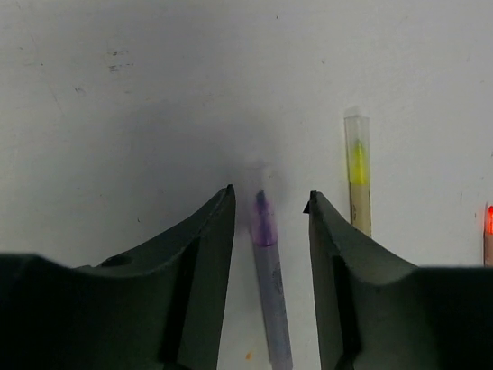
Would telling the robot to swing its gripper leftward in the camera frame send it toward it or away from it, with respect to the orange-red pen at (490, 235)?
Away from it.
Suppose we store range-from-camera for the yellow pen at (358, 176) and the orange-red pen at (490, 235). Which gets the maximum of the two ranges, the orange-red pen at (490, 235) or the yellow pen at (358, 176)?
The orange-red pen.
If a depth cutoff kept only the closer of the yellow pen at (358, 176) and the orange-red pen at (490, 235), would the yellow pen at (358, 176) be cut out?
No.
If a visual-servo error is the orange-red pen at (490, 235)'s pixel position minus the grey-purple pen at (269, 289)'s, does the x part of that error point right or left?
Right.
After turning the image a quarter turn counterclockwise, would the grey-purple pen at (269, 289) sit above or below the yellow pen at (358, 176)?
Below.
